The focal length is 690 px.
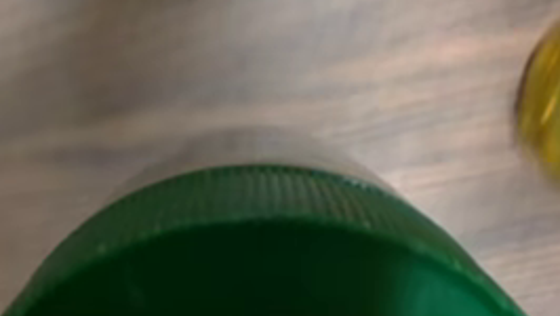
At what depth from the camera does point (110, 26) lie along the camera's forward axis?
225mm

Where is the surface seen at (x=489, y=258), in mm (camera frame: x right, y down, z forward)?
(79, 38, 265)

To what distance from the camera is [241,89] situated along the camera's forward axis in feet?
0.774

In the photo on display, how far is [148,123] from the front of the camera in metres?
0.236

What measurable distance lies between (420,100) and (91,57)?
115mm

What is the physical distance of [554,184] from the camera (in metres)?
0.241

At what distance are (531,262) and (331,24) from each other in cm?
12.1

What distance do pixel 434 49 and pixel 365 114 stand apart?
33 mm

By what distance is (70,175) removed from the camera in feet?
0.786

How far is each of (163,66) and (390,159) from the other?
0.287 feet

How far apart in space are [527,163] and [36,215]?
0.588ft

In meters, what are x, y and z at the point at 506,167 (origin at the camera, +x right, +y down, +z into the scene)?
(0.082, 0.003, 0.255)

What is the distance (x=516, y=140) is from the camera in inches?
9.89

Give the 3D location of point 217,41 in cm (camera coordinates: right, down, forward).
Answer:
(-2.1, -4.0, 23.0)

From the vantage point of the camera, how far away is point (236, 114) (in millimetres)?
239

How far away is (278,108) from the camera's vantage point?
0.240 metres

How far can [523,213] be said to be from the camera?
26.1cm
